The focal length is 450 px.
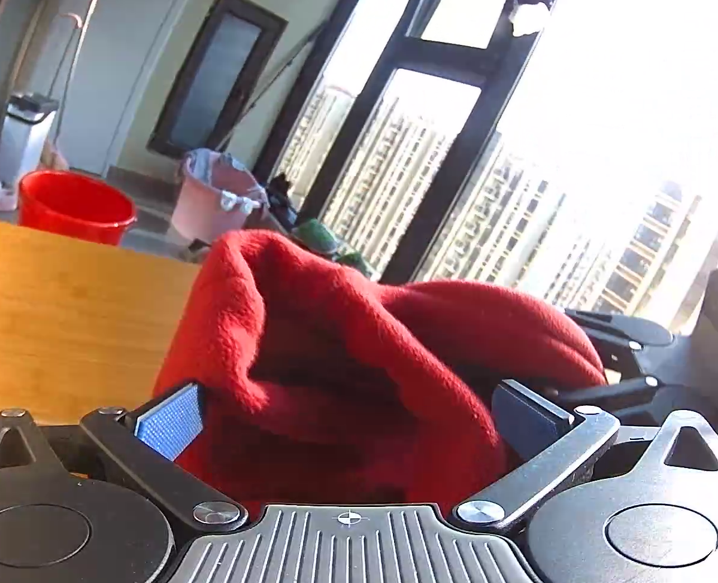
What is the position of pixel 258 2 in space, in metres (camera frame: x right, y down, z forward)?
(-0.549, -1.592, 2.064)

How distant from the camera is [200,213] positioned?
1.92 metres

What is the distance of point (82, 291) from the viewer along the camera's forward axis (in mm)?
348

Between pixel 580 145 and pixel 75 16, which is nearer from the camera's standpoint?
pixel 580 145

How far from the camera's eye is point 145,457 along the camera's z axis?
2.91 inches

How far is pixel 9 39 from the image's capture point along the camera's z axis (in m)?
1.35

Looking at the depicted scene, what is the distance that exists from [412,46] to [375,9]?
725 millimetres

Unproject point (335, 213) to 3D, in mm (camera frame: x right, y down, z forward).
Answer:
(-108, -352, 2020)

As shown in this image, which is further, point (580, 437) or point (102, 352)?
point (102, 352)

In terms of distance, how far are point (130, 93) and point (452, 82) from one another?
1.64 m

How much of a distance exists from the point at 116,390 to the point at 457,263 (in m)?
1.29

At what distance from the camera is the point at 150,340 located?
1.139ft

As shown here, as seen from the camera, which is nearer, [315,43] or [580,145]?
[580,145]

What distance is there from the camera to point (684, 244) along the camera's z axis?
35.96 inches

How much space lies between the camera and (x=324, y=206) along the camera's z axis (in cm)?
207.0

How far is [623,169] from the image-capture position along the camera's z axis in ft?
3.46

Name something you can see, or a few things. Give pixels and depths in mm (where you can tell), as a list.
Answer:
- wooden table (17, 310): 277 mm
- tall window (466, 149)
- red fleece garment (347, 334)
- white bin (26, 131): 1327 mm

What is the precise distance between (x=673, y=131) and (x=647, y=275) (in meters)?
0.40
